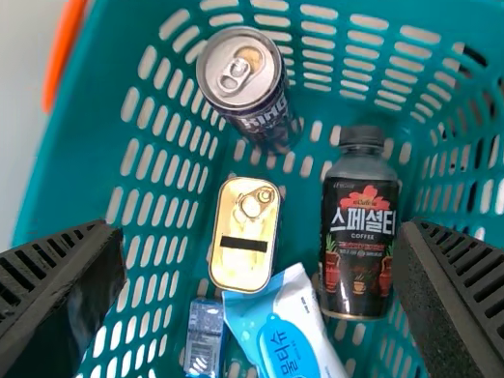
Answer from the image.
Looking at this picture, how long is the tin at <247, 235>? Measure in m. Roughly 0.100 m at its longest.
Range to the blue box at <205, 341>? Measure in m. That's 0.356 m.
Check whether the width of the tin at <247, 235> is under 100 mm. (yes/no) yes
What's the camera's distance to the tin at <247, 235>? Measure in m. The depth is 0.335 m.
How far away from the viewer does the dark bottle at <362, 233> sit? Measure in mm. The camera is 305 mm from the dark bottle at <362, 233>.
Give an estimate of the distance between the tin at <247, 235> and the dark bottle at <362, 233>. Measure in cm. That's roughly 10.1 cm.
